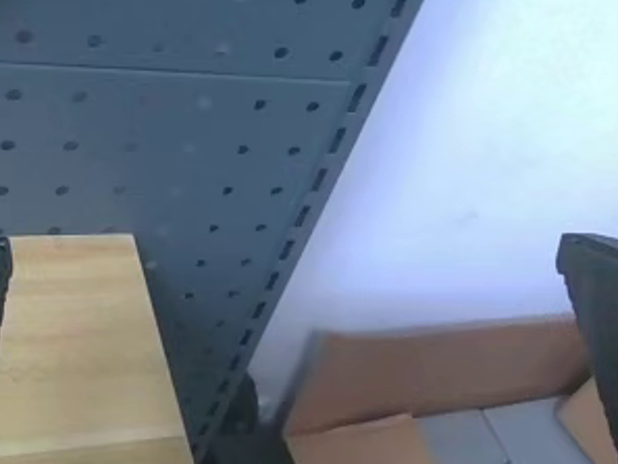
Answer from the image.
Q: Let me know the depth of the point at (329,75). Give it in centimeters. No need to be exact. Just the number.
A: 35
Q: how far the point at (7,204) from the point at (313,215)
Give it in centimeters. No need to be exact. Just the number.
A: 15
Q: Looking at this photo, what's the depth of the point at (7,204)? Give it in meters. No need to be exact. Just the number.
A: 0.33
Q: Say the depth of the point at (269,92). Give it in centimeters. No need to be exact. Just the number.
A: 34
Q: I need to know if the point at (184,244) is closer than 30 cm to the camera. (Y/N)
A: N
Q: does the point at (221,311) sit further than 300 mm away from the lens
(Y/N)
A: Y
